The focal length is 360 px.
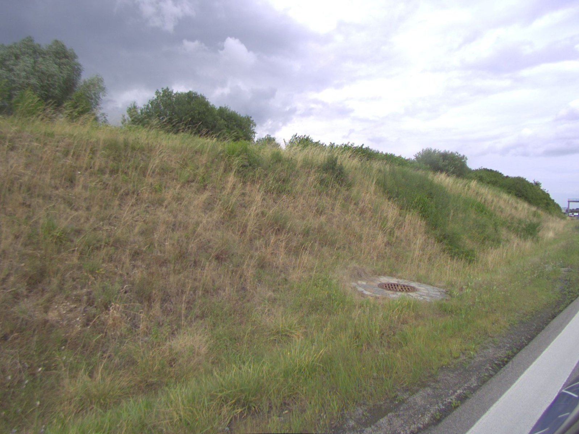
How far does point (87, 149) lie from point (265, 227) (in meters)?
4.33

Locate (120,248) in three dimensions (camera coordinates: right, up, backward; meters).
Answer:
(-2.81, -0.50, -5.94)

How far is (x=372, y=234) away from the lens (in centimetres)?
1116

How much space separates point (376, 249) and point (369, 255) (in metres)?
0.66

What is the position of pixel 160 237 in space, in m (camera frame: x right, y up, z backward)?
(-2.39, -0.36, -6.62)

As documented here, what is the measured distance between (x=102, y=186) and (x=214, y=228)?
2304 mm

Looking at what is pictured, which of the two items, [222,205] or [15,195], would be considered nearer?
[15,195]

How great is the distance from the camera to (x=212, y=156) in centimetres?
1042

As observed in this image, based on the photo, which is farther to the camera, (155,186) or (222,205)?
(222,205)

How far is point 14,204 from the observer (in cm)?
565

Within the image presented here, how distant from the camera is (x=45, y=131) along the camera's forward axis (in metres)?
7.95

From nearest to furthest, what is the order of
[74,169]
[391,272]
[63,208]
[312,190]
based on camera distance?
[63,208], [74,169], [391,272], [312,190]

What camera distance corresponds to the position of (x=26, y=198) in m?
5.91

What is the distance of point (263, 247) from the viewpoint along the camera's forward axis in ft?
25.7

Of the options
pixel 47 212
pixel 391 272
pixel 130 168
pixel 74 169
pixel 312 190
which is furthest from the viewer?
pixel 312 190

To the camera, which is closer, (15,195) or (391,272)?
(15,195)

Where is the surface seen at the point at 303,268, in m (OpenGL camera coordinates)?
(0.28, -1.04, -7.57)

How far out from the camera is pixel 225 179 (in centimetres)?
977

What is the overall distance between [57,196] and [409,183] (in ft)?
45.8

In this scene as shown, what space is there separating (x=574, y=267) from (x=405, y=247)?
467 cm

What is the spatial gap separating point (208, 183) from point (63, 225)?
3673 mm

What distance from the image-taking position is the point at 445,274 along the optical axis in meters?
9.16

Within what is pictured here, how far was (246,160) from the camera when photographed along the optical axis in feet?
34.2
